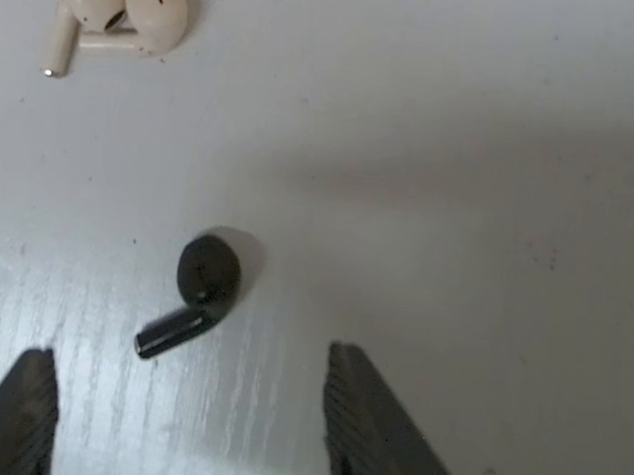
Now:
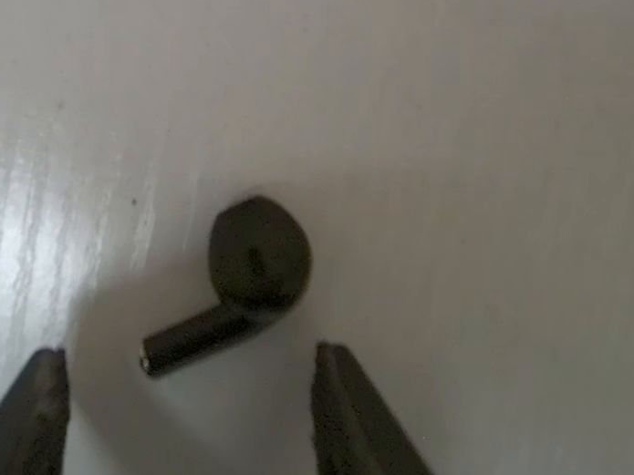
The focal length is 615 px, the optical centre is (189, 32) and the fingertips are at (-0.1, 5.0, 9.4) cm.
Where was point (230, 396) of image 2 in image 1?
[196, 371]
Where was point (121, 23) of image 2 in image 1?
[127, 125]
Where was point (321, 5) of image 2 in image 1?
[249, 112]
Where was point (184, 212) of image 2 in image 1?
[164, 247]
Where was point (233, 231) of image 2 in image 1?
[189, 259]
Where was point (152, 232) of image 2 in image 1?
[144, 260]
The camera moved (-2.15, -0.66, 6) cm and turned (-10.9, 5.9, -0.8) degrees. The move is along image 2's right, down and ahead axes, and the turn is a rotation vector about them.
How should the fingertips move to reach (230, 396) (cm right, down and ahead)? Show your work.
Same point in image 1: (196, 371)
Lens distortion: small
Corrected for the turn = (196, 371) rotated by (10.9, -5.9, 0.8) degrees = (131, 232)
Shift in y = 232 - 396 = -164 px
Pixels from centre = 232 - 32 = 200 px
Depth = (focal length * move down - pixels from centre * move ahead) / shift = (615 * (-0.66) - 200 * 6) / (-164) = (-405.9 - 1200) / (-164) = -1605.9 / (-164) = 9.8 cm
Right of the camera ≈ 0.6 cm
Down from the camera ≈ 5.4 cm
Offset = (right, down, depth) - fingertips = (0.6, 5.4, 9.8) - (-0.1, 5.0, 9.4) = (0.7, 0.4, 0.4) cm
Between the fingers? yes
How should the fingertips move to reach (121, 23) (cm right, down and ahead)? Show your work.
Same point in image 1: (127, 125)
Lens distortion: small
Corrected for the turn = (127, 125) rotated by (10.9, -5.9, 0.8) degrees = (62, 6)
Shift in x = 62 - 121 = -59 px
Pixels from centre = 62 - 189 = -127 px
Depth = (focal length * move right - pixels from centre * move ahead) / shift = (615 * (-2.15) - (-127) * 6) / (-59) = (-1322.25 - (-762)) / (-59) = -560.25 / (-59) = 9.5 cm
Right of the camera = (x - centre x) * depth / focal length = (121 - 189) * 9.5 / 615 = -1.1 cm
Down from the camera = (y - centre y) * depth / focal length = (23 - 32) * 9.5 / 615 = -0.1 cm
Offset = (right, down, depth) - fingertips = (-1.1, -0.1, 9.5) - (-0.1, 5.0, 9.4) = (-1.0, -5.1, 0.1) cm
Between the fingers? no
